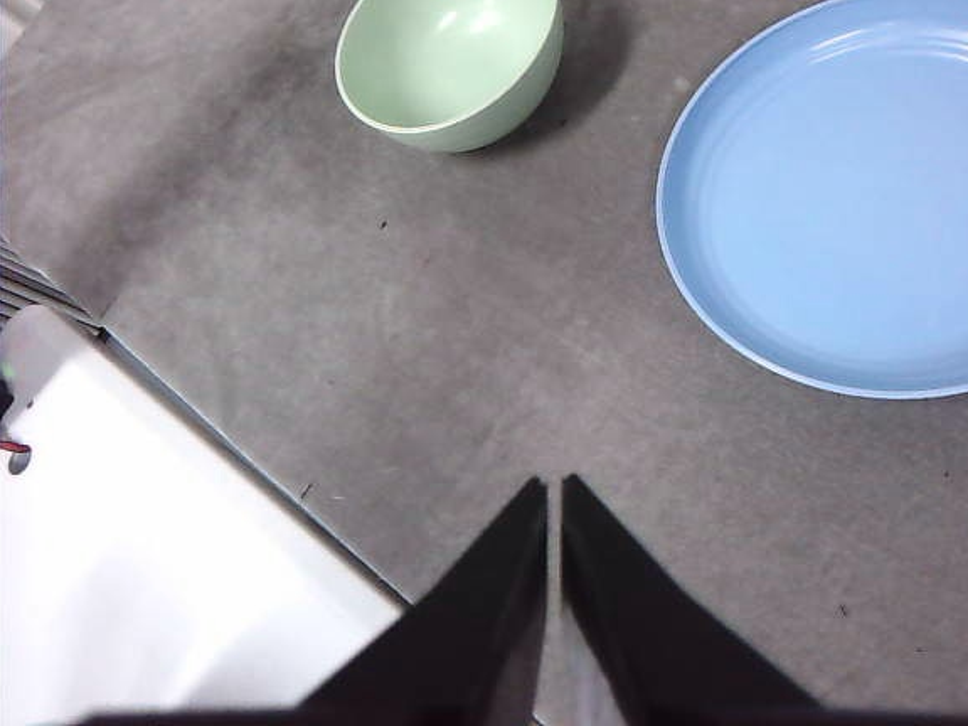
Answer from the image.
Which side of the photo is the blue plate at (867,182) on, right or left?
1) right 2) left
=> 1)
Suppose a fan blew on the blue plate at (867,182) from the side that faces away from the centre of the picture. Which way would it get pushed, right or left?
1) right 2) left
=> 2)
